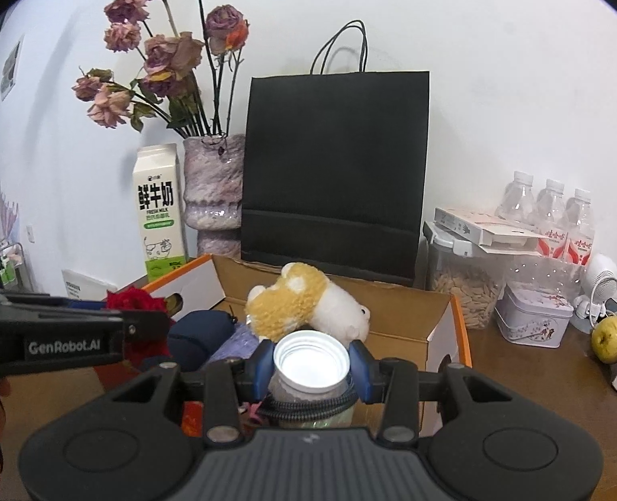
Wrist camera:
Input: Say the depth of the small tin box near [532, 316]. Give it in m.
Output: 0.305 m.
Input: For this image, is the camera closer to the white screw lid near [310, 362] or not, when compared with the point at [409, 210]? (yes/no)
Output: Yes.
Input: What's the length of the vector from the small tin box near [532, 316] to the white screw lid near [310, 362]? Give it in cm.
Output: 35.0 cm.
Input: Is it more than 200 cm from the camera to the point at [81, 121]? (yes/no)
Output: No.
